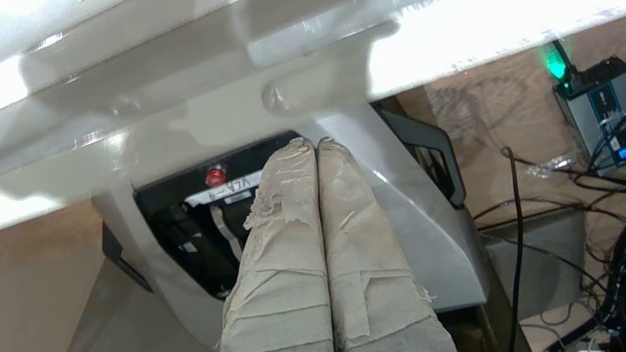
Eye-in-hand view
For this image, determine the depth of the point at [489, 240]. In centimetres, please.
Close to 98 cm.
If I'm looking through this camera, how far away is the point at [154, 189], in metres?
Around 0.59 m.
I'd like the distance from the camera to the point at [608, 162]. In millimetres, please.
It's 828 mm away.
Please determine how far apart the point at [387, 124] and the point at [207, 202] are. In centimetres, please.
Looks like 28 cm.
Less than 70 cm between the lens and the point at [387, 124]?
yes
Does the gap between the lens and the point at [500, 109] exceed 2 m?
no
